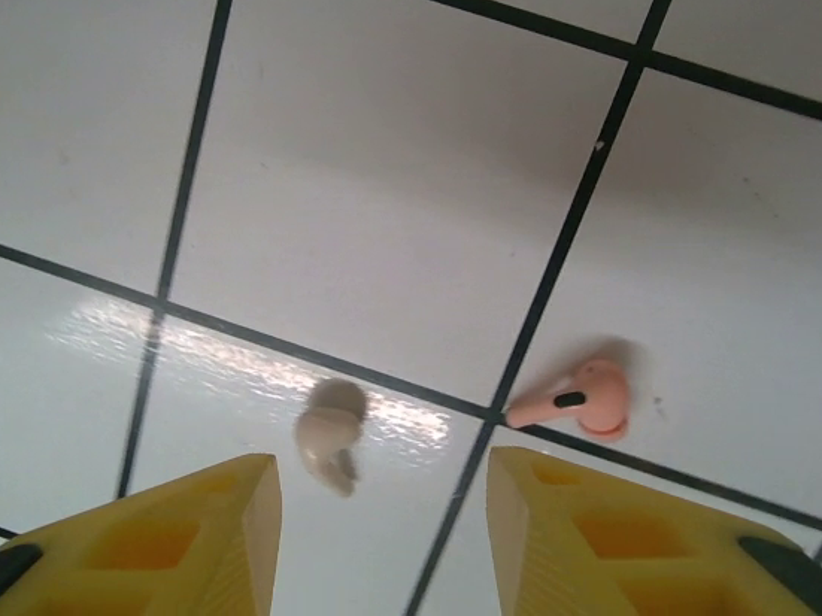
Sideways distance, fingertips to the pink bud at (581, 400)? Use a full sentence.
The lateral move that lines the hand up with the pink bud at (581, 400) is 5.1 cm right.
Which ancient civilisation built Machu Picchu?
The Inca
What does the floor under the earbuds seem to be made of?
It seems to be made of glossy ceramic tiles.
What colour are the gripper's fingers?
Mostly yellow
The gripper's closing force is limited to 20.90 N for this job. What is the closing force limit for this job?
20.90 N
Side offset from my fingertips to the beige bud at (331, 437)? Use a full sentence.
The lateral move that lines the hand up with the beige bud at (331, 437) is 1.3 cm left.
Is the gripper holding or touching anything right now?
No, its fingers are open and nothing is between them.
